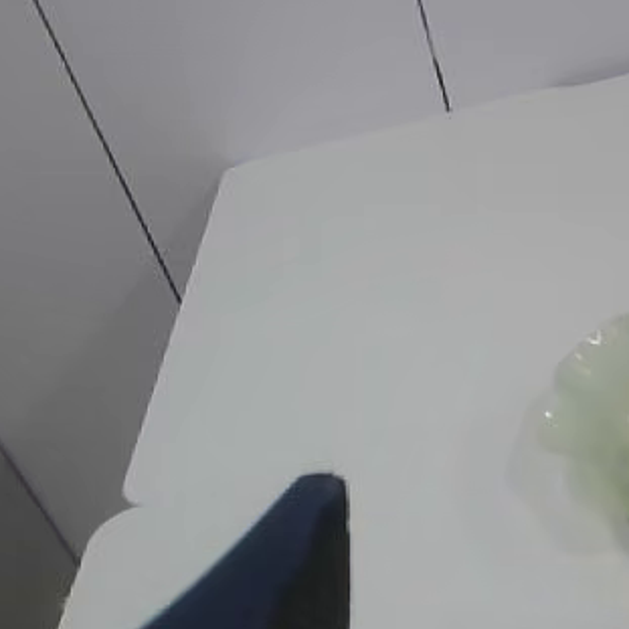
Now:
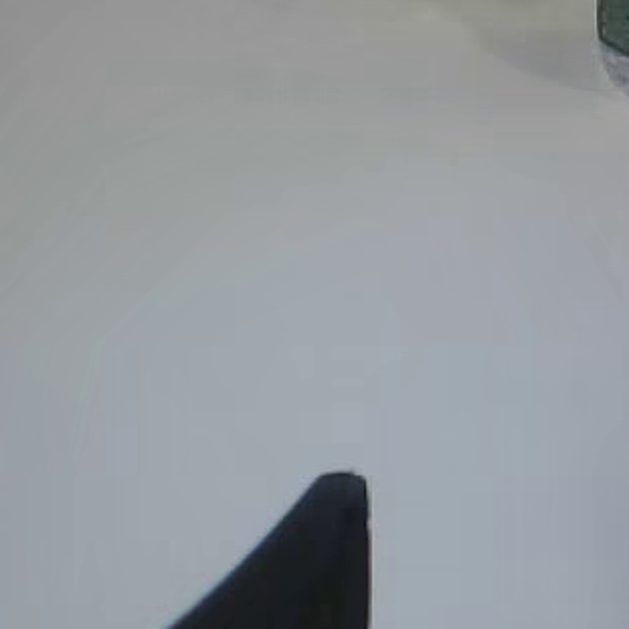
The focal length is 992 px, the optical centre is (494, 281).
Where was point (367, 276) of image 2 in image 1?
out of view
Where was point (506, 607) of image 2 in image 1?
out of view
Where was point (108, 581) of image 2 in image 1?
out of view
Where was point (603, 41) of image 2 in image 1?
out of view
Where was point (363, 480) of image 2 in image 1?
on the gripper
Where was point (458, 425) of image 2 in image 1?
out of view
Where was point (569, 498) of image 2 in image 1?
out of view
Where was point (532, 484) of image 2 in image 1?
out of view
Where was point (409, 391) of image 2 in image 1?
out of view
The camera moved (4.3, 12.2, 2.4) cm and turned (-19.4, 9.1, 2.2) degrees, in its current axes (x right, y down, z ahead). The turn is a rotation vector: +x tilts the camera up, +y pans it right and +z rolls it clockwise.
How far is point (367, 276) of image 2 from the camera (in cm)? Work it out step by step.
Match in image 1: out of view, so can't triangulate
Depth by eye ≈ 44.0 cm
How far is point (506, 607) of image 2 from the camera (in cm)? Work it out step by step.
Match in image 1: out of view, so can't triangulate
Depth by eye ≈ 34.1 cm
